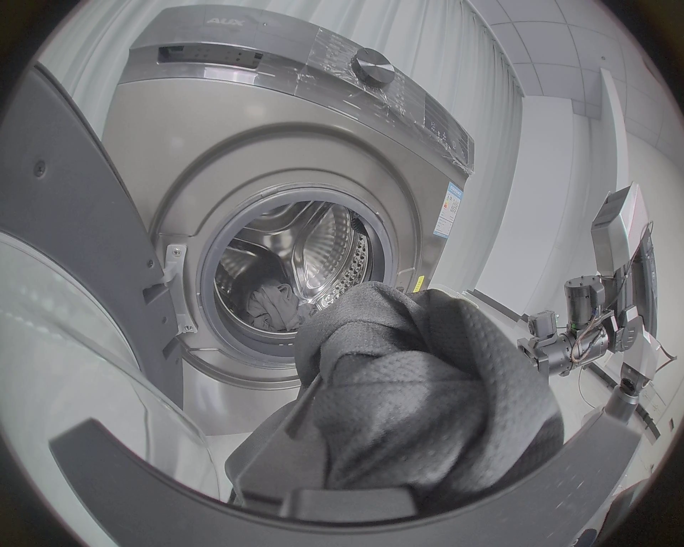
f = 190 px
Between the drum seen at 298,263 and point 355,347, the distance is 495 millimeters.
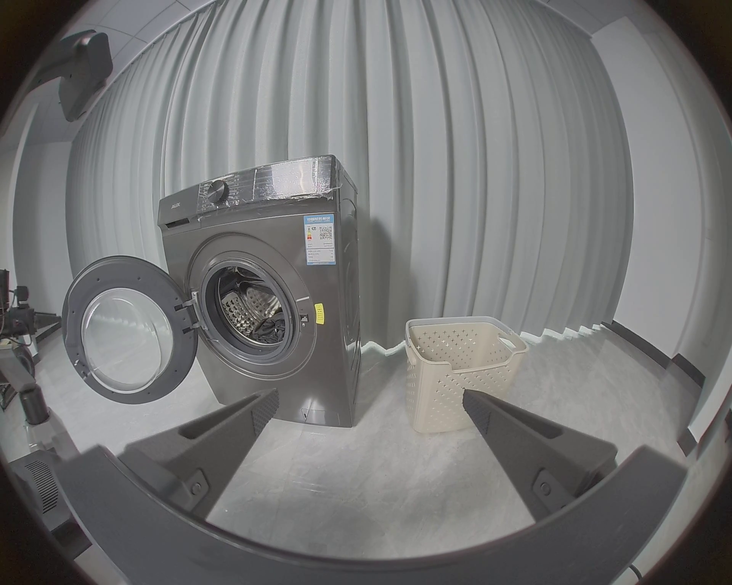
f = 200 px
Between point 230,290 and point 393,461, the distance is 903 millimeters.
